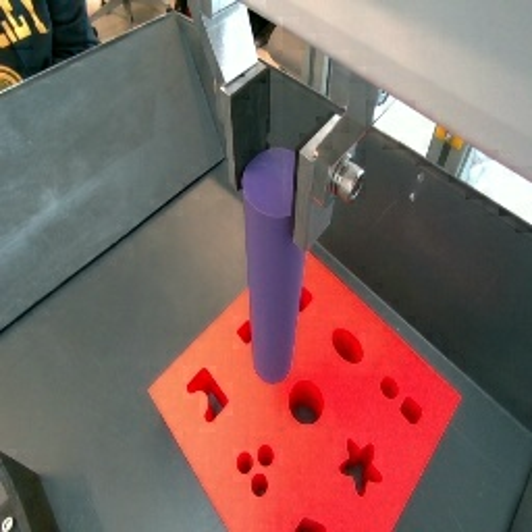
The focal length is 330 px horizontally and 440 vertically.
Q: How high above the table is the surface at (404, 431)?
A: Around 0.050 m
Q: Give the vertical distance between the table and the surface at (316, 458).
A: Around 0.050 m
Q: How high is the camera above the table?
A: Around 0.369 m
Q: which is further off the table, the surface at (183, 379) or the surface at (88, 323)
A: The surface at (183, 379)
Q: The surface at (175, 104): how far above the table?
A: Around 0.072 m
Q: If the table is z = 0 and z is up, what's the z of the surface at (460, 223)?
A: Around 0.125 m
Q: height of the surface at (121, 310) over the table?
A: Around 0.000 m
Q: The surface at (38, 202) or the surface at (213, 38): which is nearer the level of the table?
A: The surface at (38, 202)
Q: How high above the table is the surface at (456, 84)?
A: Around 0.338 m
